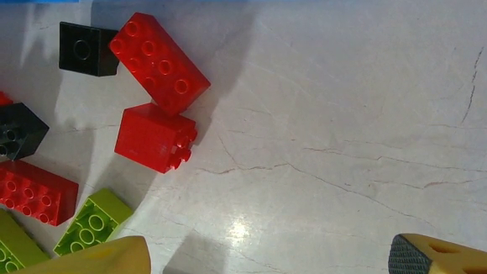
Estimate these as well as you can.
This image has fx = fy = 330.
Operator: Would you need to add to the red block located at (143, 45)'s x-coordinate to reach the centre's x?
Robot: yes
Operator: If this photo were flipped upside down, would the red block located at (143, 45) appear below the lime-green brick located at (103, 212)?
Robot: yes
